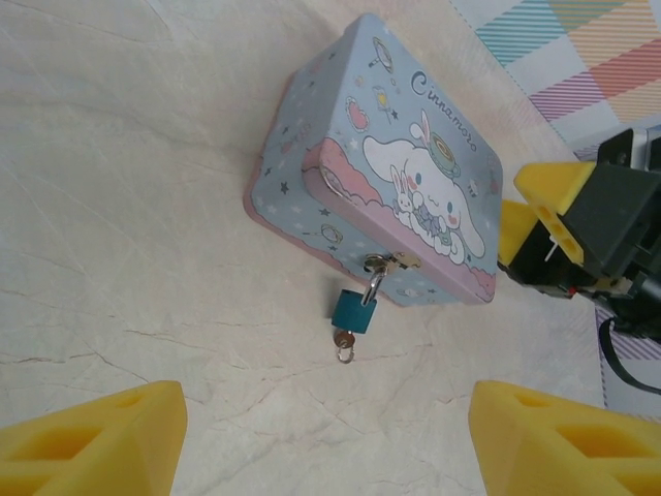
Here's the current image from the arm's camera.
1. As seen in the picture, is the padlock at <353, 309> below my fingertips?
no
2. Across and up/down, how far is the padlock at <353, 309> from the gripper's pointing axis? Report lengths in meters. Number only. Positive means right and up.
0.019, -0.079
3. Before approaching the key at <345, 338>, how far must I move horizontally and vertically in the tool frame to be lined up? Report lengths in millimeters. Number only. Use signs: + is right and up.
14, -105
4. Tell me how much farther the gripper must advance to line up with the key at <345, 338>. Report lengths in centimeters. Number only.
15.6
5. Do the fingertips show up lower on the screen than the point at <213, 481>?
no
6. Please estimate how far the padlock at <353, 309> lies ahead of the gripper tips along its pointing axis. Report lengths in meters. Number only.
0.153
